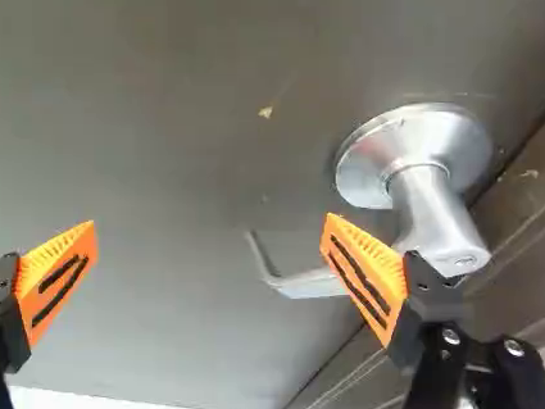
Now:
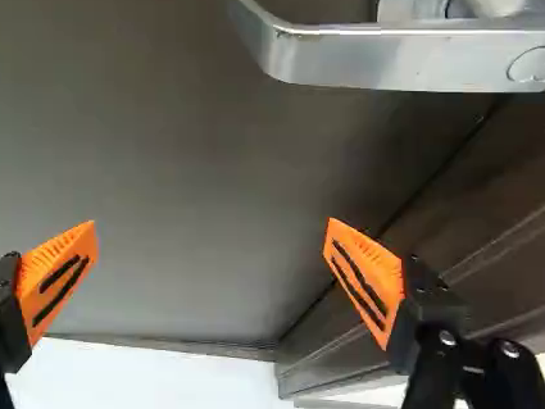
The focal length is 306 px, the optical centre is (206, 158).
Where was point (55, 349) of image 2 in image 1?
[56, 401]
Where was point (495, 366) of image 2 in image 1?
on the gripper
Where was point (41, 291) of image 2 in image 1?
on the gripper
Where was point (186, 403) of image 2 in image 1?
out of view
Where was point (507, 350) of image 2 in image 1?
on the gripper
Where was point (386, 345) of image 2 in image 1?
on the gripper
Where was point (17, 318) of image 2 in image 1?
on the gripper
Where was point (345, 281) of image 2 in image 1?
on the gripper
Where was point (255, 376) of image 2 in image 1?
out of view
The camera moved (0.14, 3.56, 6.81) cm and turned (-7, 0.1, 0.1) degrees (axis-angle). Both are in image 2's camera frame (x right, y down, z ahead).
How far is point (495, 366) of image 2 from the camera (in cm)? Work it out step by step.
In image 1: it moves with the camera, so can't triangulate
Depth ≈ 9.5 cm
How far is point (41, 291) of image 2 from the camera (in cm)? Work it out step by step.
In image 1: it moves with the camera, so can't triangulate
Depth ≈ 13.1 cm
